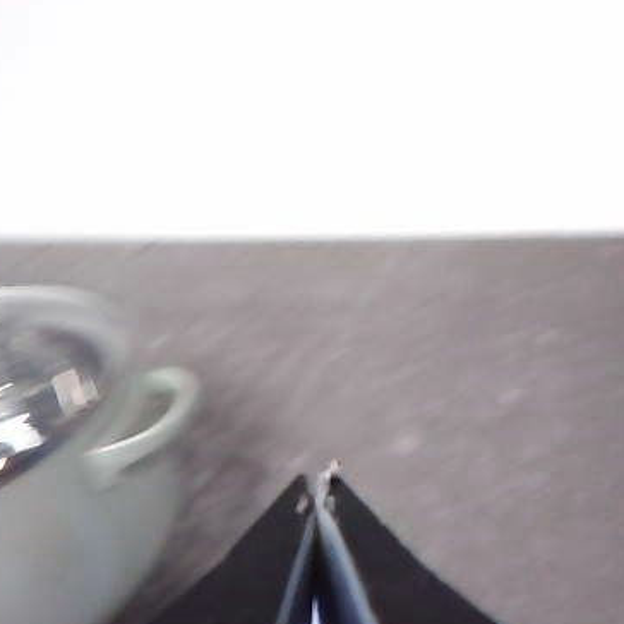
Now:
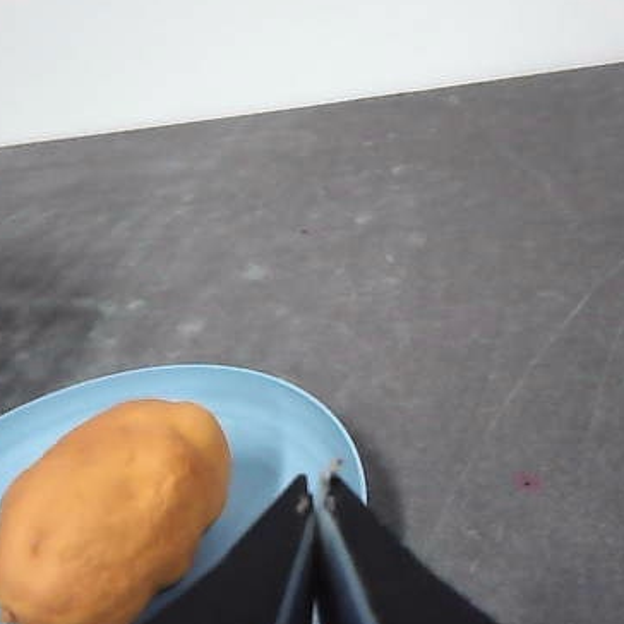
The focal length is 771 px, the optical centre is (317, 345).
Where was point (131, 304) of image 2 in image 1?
[293, 460]
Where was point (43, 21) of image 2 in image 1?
[230, 142]
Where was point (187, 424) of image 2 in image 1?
out of view
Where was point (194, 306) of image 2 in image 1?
[352, 473]
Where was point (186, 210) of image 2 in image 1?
[345, 351]
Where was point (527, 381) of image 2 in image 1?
out of view
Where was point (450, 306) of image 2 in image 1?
[592, 523]
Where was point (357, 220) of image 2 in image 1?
[506, 395]
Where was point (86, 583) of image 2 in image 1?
out of view
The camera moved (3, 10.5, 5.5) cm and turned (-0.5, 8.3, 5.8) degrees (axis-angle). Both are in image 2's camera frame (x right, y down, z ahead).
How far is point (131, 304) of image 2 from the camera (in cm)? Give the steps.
Match in image 1: (293, 460)
Lens distortion: small
With the camera's turn undone = (293, 460) rotated by (0.5, -8.3, -5.8) degrees = (192, 462)
Shift in y = 462 - 304 = 158 px
Pixels from centre = 462 - 345 = 117 px
Depth = (focal length * move down - pixels from centre * move ahead) / shift = (771 * 10.5 - 117 * 5.5) / 158 = (8095.5 - 643.5) / 158 = 7452 / 158 = 47.2 cm
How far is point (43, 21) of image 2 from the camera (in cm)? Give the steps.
Match in image 1: (230, 142)
Lens distortion: small
With the camera's turn undone = (230, 142) rotated by (0.5, -8.3, -5.8) degrees = (93, 145)
Shift in y = 145 - 21 = 124 px
Pixels from centre = 145 - 345 = -200 px
Depth = (focal length * move down - pixels from centre * move ahead) / shift = (771 * 10.5 - (-200) * 5.5) / 124 = (8095.5 - (-1100)) / 124 = 9195.5 / 124 = 74.2 cm
